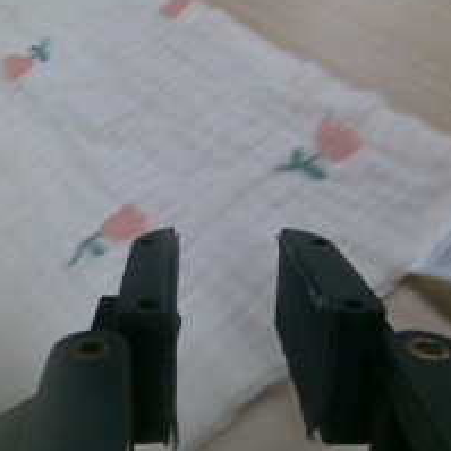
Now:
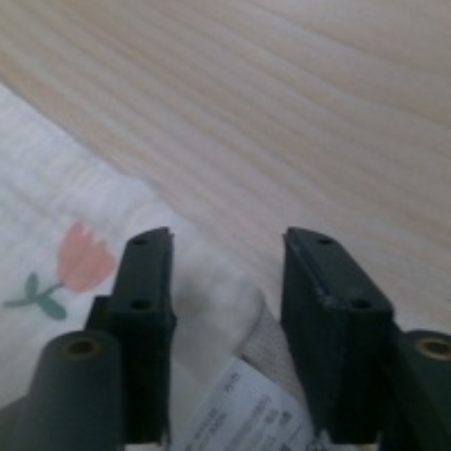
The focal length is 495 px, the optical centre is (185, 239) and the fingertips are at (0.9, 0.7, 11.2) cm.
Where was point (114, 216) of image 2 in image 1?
[356, 113]
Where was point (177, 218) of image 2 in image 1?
[408, 116]
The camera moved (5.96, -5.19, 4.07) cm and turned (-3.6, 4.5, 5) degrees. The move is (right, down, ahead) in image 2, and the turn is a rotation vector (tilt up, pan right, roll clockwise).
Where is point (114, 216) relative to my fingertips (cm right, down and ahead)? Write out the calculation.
Same point in image 1: (356, 113)
Lens distortion: small
With the camera's turn undone = (356, 113) rotated by (3.6, -4.5, -5) degrees = (304, 70)
Parallax in x = 304 - 114 = 190 px
Pixels from centre = 304 - 185 = 119 px
Depth = (focal length * move right - pixels from centre * move ahead) / parallax = (495 * 5.96 - 119 * 4.07) / 190 = (2950.2 - 484.33) / 190 = 2465.87 / 190 = 13.0 cm
Right of the camera = (x - centre x) * depth / focal length = (114 - 185) * 13.0 / 495 = -1.9 cm
Down from the camera = (y - centre y) * depth / focal length = (216 - 239) * 13.0 / 495 = -0.6 cm
From the fingertips = (right, down, depth) - fingertips = (-1.9, -0.6, 13.0) - (0.9, 0.7, 11.2) = (-2.8, -1.3, 1.8) cm
Between the fingers? no
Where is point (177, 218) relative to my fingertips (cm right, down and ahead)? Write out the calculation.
Same point in image 1: (408, 116)
Lens distortion: small
With the camera's turn undone = (408, 116) rotated by (3.6, -4.5, -5) degrees = (354, 70)
Parallax in x = 354 - 177 = 177 px
Pixels from centre = 354 - 185 = 169 px
Depth = (focal length * move right - pixels from centre * move ahead) / parallax = (495 * 5.96 - 169 * 4.07) / 177 = (2950.2 - 687.83) / 177 = 2262.37 / 177 = 12.8 cm
Right of the camera = (x - centre x) * depth / focal length = (177 - 185) * 12.8 / 495 = -0.2 cm
Down from the camera = (y - centre y) * depth / focal length = (218 - 239) * 12.8 / 495 = -0.5 cm
From the fingertips = (right, down, depth) - fingertips = (-0.2, -0.5, 12.8) - (0.9, 0.7, 11.2) = (-1.1, -1.2, 1.6) cm
Between the fingers? no
